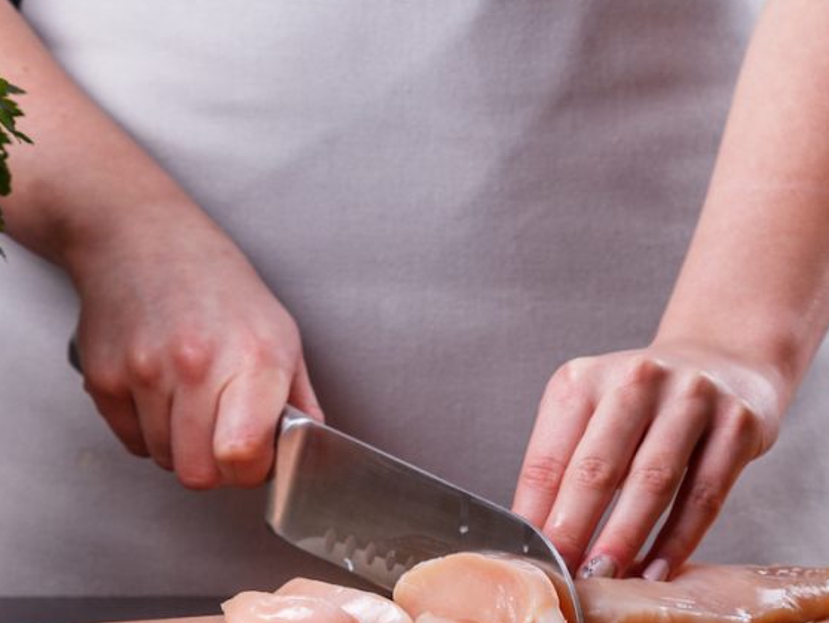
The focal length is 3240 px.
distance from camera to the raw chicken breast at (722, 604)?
about 127 cm

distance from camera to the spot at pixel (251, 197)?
about 167 cm

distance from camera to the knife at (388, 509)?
about 135 cm

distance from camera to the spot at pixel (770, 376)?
about 146 cm

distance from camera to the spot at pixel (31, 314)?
about 168 cm

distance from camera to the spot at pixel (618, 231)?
about 169 cm

